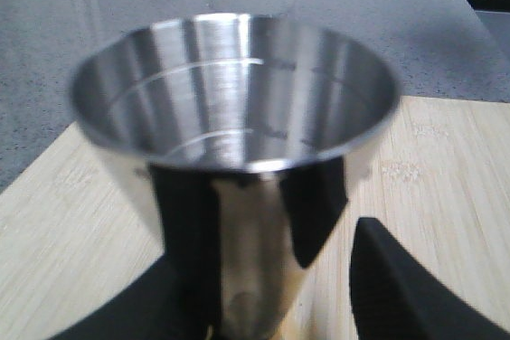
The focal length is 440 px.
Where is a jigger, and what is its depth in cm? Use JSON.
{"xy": [236, 125], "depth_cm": 9.5}
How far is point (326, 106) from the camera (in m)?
0.09
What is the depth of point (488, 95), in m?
0.35
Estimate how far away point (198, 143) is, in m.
0.09
